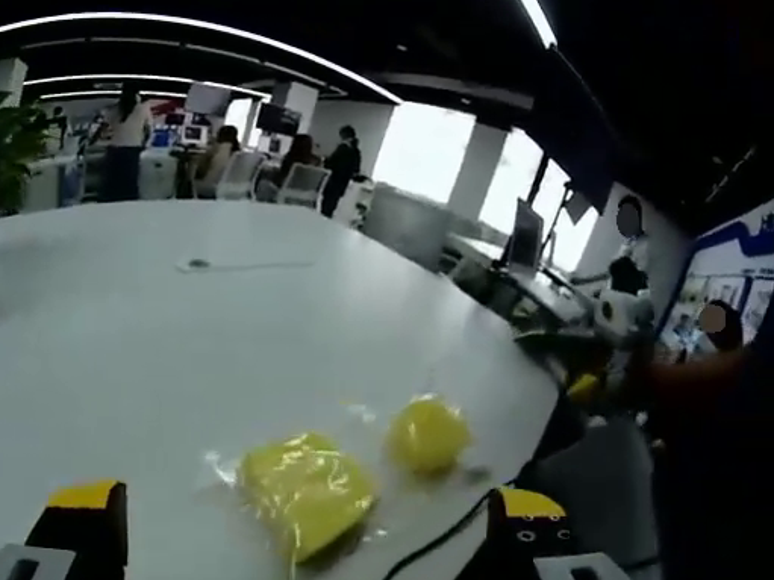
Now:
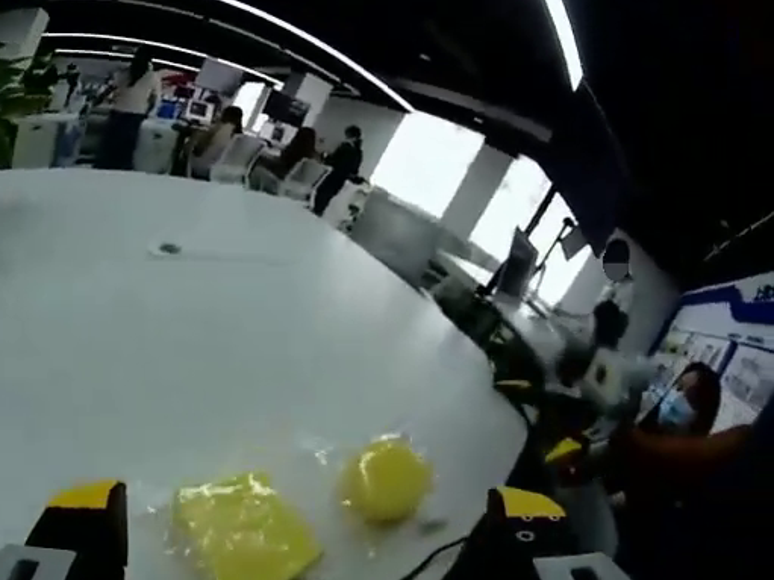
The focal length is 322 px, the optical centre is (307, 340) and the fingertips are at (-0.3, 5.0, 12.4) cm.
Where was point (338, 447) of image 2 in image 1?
[380, 413]
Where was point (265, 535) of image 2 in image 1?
[330, 484]
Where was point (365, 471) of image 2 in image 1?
[409, 426]
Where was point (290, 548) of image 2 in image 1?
[354, 492]
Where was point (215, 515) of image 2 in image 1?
[284, 471]
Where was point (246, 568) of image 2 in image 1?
[317, 512]
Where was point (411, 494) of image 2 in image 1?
[452, 447]
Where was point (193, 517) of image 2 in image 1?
[264, 474]
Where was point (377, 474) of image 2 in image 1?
[420, 428]
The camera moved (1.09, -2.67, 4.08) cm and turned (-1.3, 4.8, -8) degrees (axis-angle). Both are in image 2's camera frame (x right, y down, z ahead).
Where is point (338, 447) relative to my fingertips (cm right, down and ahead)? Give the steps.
In image 1: (380, 413)
Lens distortion: small
Without the rotation = (380, 413) rotated by (1.3, -4.8, 8) degrees = (342, 412)
Shift in y = 412 - 447 = -35 px
Pixels from centre = 412 - 340 = 72 px
Depth = (focal length * move down - pixels from centre * move ahead) / shift = (322 * (-2.67) - 72 * 4.08) / (-35) = (-859.74 - 293.76) / (-35) = -1153.5 / (-35) = 33.0 cm
Right of the camera: about 3.2 cm
Down from the camera: about 11.4 cm
From the fingertips = (right, down, depth) - fingertips = (3.2, 11.4, 33.0) - (-0.3, 5.0, 12.4) = (3.5, 6.4, 20.6) cm
Between the fingers? no
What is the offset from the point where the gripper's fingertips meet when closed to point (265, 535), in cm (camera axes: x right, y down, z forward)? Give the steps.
In image 1: (330, 484)
Lens distortion: too large to triangulate
Depth by eye: about 17.9 cm
Right of the camera: about -2.7 cm
Down from the camera: about 12.6 cm
From the fingertips = (right, down, depth) - fingertips = (-2.7, 12.6, 17.9) - (-0.3, 5.0, 12.4) = (-2.4, 7.6, 5.5) cm
Between the fingers? no
